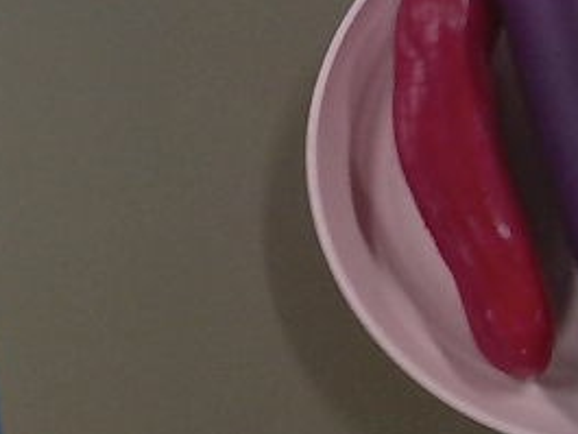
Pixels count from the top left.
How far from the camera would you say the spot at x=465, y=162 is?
Roughly 33.5 centimeters.

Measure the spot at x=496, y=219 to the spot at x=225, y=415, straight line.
Roughly 11.7 centimeters.

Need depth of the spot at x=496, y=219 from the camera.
Roughly 33.5 centimeters.

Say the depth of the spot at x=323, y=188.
Roughly 34.6 centimeters.

